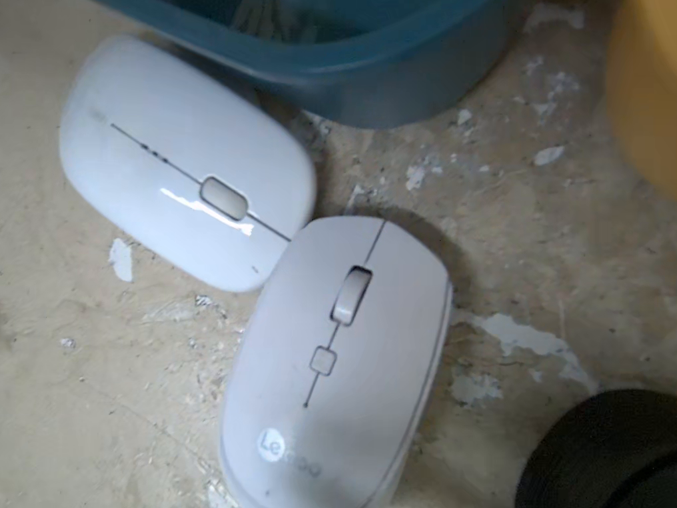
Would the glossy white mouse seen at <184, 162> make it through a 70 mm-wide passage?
yes
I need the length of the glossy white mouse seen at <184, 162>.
95 mm
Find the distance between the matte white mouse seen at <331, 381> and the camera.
126 mm
